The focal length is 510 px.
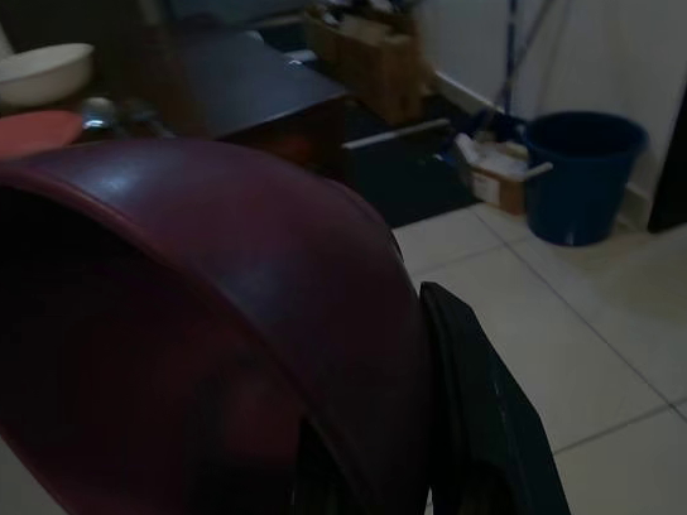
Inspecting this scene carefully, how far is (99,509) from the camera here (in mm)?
122

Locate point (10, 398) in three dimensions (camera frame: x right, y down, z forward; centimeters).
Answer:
(-7.0, 3.0, 11.0)

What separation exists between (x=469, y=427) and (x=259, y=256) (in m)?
0.034

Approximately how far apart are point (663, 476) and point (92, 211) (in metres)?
1.029

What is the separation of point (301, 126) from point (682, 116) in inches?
39.41

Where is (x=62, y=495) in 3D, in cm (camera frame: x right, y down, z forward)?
(-6.4, 5.4, 11.9)

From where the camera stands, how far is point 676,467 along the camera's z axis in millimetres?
858

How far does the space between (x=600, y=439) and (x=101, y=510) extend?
3.168ft

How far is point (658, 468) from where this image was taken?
0.860m

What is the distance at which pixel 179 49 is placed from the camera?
846 mm

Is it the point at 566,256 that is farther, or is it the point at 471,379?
the point at 566,256

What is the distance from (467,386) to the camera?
0.071 meters

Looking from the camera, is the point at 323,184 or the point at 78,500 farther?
the point at 78,500

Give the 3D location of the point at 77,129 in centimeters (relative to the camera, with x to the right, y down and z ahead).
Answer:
(-27.7, -13.3, 53.0)

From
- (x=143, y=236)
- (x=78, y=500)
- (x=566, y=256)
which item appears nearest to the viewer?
(x=143, y=236)

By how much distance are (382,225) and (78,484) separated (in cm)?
9.4

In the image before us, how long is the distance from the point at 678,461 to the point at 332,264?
1.030m

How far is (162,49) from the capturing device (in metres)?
0.857

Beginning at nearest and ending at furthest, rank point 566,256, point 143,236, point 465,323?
point 143,236 → point 465,323 → point 566,256

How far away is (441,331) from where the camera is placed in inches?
3.15

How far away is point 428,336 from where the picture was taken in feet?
0.263

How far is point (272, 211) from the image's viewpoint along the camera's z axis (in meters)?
0.069
